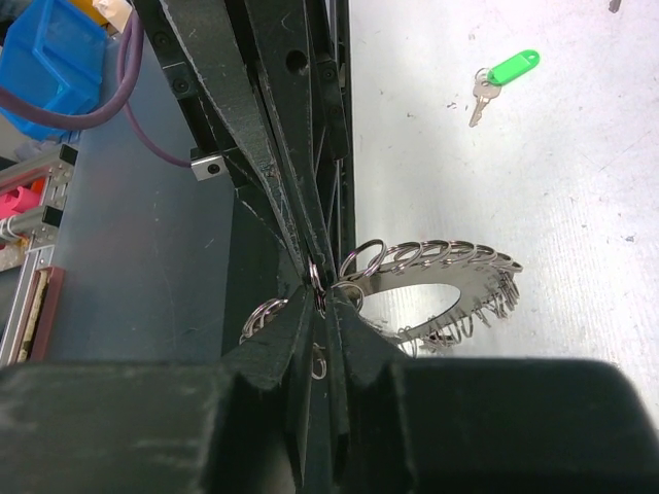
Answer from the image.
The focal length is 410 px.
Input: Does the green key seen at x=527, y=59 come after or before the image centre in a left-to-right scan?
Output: after
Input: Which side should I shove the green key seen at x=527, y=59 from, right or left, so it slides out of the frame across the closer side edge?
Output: left
